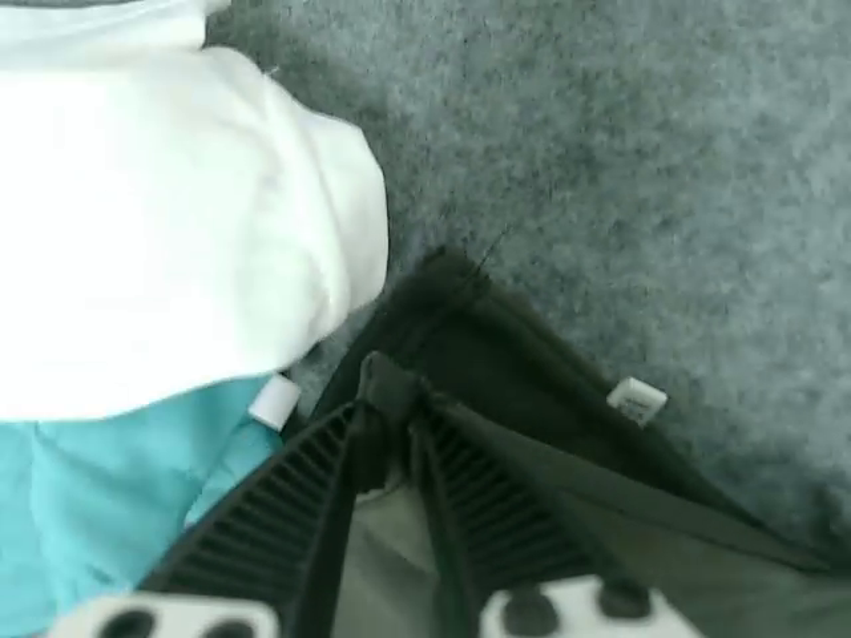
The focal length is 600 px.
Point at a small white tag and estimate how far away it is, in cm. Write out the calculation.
Location: (636, 399)
Endpoints: (617, 385), (657, 413)
Apparent size = sqrt((657 - 617)^2 + (413 - 385)^2) = 49 px
Physical size ≈ 1.7 cm
Depth = focal length * physical size / apparent size = 600 * 1.7 / 49 = 20.8 cm
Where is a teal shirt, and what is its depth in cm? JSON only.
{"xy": [93, 505], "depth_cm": 14.1}
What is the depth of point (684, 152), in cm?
18.9
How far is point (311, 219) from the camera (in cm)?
14.6
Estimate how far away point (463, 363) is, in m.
0.19
